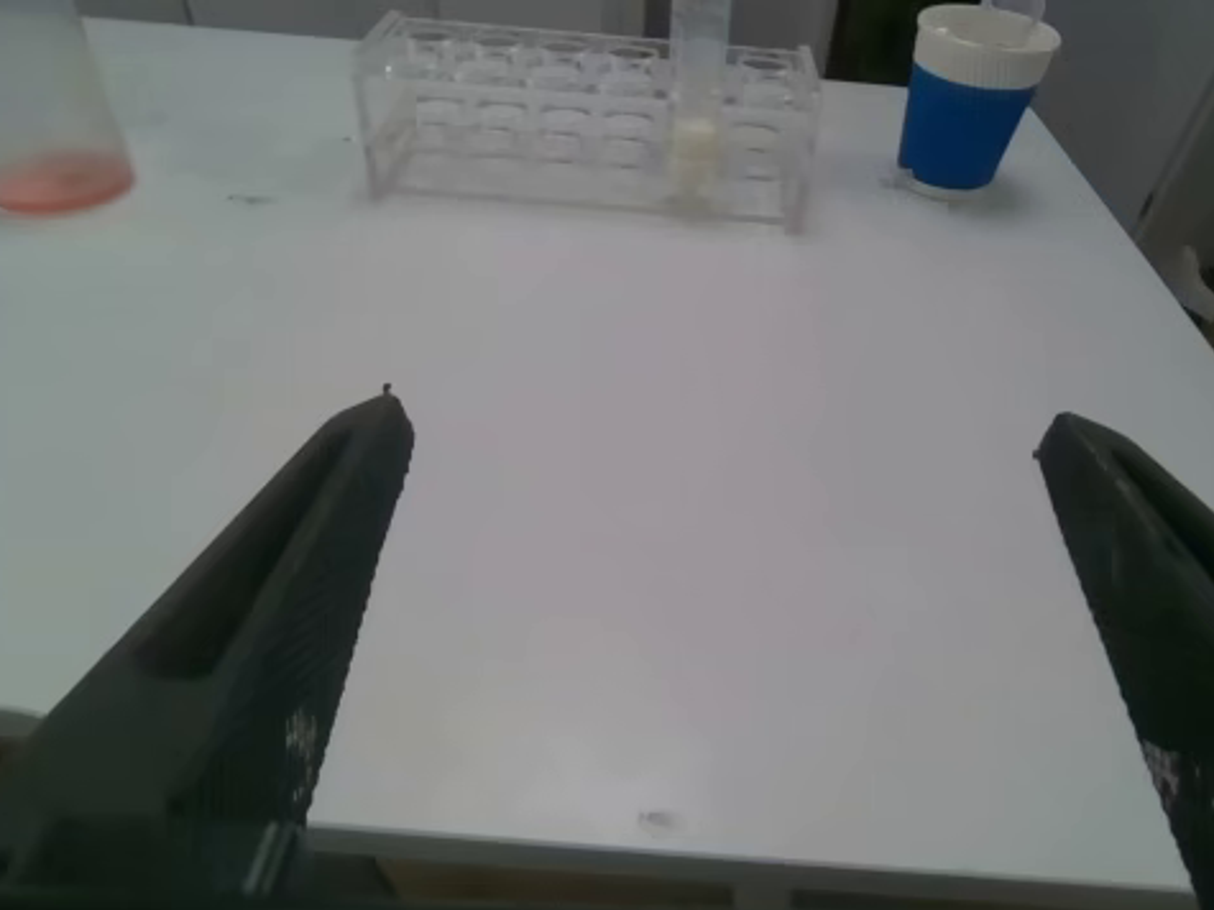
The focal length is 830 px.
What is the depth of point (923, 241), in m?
0.46
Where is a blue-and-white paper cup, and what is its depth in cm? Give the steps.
Position in the image: (977, 67)
Opposite edges: (907, 94), (1024, 110)
Apparent size = √((1024 − 907)² + (110 − 94)²) = 118 px
Real size ≈ 6.4 cm
Distance = focal length × real size ÷ apparent size = 830 × 6.4 ÷ 118 = 45.0 cm
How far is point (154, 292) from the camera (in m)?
0.38
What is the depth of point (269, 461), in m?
0.31
